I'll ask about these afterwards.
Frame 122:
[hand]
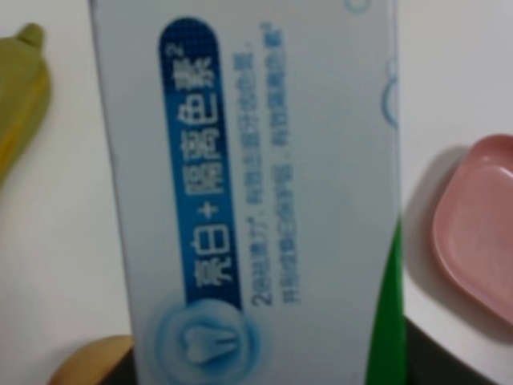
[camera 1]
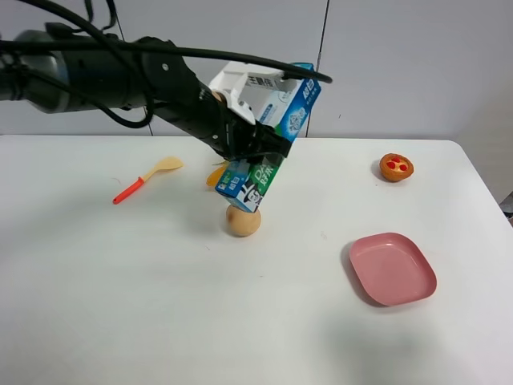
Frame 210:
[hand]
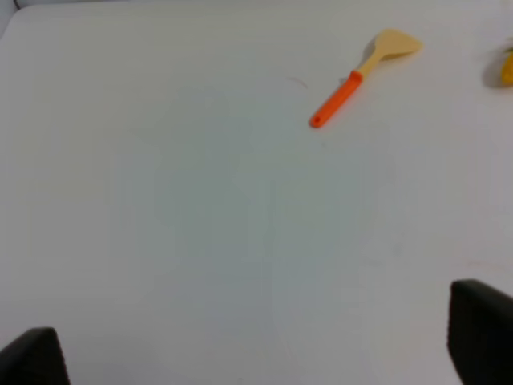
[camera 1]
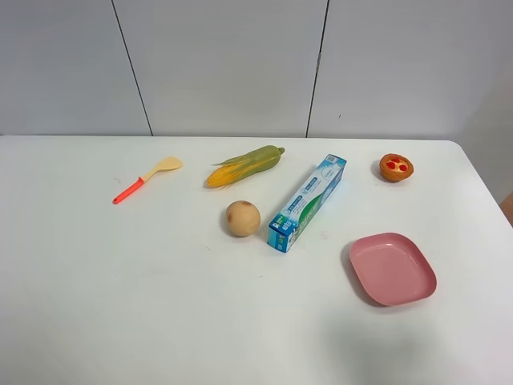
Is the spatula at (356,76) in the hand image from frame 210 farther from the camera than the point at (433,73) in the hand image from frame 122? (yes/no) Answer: yes
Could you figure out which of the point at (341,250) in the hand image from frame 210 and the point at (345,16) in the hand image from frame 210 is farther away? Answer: the point at (345,16) in the hand image from frame 210
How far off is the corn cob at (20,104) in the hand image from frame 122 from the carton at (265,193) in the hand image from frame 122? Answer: 259 mm
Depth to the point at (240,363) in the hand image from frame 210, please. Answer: 370 mm
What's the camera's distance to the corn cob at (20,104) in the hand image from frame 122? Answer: 288 mm
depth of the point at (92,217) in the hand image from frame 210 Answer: 457 mm
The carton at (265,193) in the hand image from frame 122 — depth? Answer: 75 mm
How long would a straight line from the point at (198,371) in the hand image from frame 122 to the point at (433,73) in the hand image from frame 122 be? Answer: 371 mm
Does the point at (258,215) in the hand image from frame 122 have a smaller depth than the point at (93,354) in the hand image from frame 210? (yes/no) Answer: yes
